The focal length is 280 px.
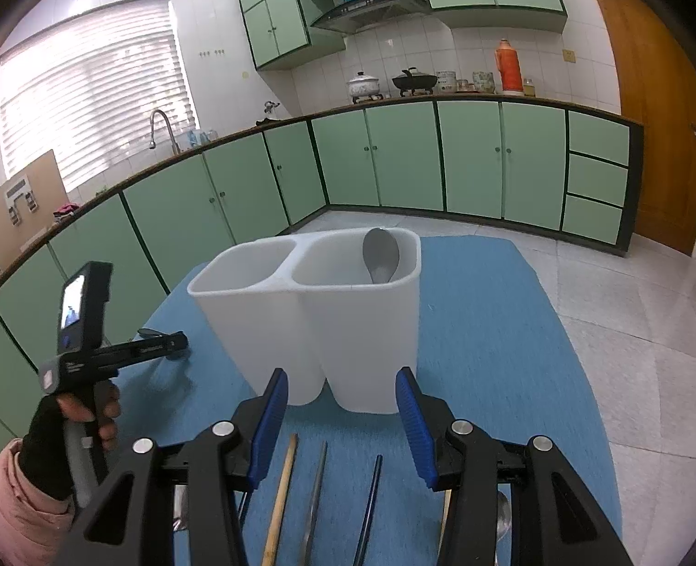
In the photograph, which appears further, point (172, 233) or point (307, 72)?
point (307, 72)

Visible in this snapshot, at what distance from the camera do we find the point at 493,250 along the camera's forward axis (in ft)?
1.192

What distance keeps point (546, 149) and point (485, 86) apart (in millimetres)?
463

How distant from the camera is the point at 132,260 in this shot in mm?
1072

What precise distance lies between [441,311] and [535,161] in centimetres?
137.7

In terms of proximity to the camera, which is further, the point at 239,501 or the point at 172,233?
the point at 172,233

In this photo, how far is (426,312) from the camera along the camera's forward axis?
0.286 m

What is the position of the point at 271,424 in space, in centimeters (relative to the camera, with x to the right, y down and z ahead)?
(-2.6, 4.8, 8.6)

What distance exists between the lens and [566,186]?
1082 millimetres

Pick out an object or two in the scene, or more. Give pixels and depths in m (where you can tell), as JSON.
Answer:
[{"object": "white two-compartment caddy", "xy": [356, 338], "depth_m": 0.151}, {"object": "metal spoon", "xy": [503, 517]}, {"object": "grey spoon", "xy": [381, 262], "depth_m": 0.187}]

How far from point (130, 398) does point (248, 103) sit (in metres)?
2.356

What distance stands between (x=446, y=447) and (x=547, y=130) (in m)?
1.556

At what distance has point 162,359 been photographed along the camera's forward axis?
29.6 centimetres

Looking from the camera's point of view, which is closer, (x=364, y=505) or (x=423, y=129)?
(x=364, y=505)

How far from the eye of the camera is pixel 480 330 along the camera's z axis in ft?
0.819

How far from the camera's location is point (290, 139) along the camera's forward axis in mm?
1712

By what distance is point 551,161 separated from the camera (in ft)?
3.502

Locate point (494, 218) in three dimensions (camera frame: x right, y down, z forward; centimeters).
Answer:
(84.4, -38.3, 145.6)
